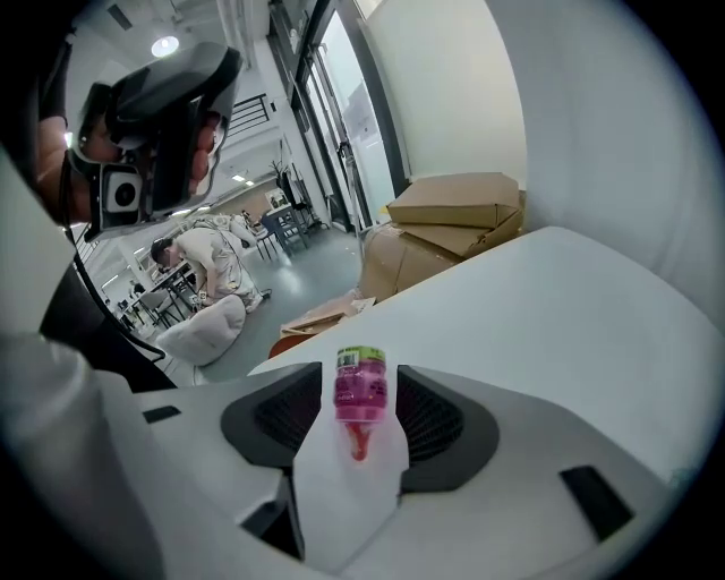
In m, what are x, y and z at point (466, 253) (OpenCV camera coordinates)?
(0.194, -0.054, 0.278)

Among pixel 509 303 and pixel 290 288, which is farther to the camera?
pixel 290 288

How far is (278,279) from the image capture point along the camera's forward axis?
2.306m

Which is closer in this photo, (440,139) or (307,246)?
(440,139)

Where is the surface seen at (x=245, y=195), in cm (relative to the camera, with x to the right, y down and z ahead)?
(-307.4, -238.7, 387.0)

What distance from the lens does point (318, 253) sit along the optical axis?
2.636 metres

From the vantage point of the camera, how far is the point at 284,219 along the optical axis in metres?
2.852

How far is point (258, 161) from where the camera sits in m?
3.811

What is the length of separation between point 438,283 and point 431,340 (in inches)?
3.44

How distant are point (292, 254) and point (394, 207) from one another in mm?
2852

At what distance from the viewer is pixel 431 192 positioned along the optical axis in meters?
0.377

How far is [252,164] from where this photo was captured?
12.394ft

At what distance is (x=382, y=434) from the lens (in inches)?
3.94

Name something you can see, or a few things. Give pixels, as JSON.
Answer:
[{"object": "pink bottle", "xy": [360, 385]}, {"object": "ceiling lamp", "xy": [165, 47]}]

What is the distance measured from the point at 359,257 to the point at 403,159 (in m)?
1.273

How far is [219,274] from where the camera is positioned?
1353 millimetres

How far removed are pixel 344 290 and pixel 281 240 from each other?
6.534 ft

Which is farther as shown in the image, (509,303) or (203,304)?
(203,304)
